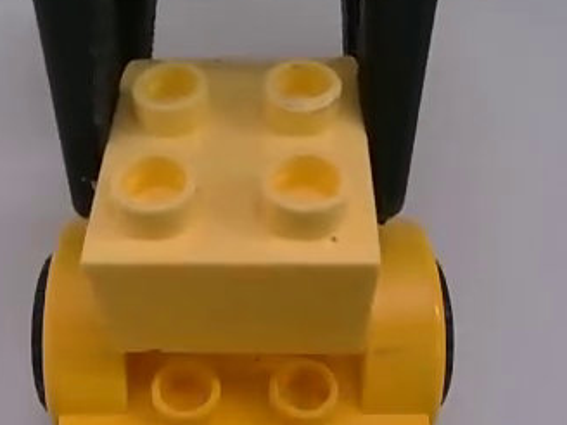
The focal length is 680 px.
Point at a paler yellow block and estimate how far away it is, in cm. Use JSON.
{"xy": [235, 304], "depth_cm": 7.6}
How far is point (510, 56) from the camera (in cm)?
18.7
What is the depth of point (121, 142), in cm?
8.2
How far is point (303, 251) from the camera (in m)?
0.071
